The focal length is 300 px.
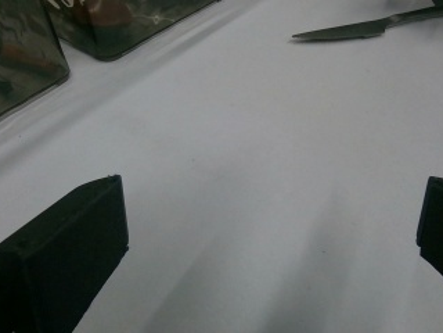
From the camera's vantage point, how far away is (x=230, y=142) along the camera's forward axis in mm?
177

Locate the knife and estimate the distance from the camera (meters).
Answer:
(373,27), 0.272 meters

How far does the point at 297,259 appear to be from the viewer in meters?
0.136

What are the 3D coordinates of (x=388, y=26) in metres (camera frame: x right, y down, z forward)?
(0.162, -0.137, 0.278)

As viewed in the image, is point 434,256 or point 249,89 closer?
point 434,256

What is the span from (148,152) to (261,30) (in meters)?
0.161

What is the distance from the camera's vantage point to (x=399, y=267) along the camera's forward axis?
13.5cm

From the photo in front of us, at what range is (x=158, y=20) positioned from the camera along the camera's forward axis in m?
0.233

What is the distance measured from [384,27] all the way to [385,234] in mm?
223

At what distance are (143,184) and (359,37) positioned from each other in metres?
0.235

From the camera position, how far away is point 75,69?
0.688ft

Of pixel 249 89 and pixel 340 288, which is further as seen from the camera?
pixel 249 89

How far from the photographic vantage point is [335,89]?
0.704ft

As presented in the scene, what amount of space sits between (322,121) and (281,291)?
0.113 meters

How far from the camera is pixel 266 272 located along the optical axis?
131 mm

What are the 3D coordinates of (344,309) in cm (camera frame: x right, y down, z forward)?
(5.2, 6.0, 12.3)

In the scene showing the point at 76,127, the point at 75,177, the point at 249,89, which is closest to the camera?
the point at 75,177

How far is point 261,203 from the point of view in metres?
0.153
